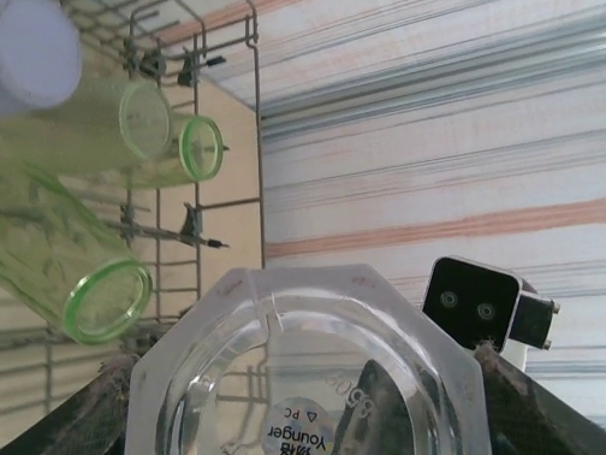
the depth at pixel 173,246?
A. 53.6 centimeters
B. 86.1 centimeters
A
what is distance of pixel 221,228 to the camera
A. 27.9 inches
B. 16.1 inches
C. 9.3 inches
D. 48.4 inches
A
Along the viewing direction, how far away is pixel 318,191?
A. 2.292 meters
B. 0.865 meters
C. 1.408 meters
B
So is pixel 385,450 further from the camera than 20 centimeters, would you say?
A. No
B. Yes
A
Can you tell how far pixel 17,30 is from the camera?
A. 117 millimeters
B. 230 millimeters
B
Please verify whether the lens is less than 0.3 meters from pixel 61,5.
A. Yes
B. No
B
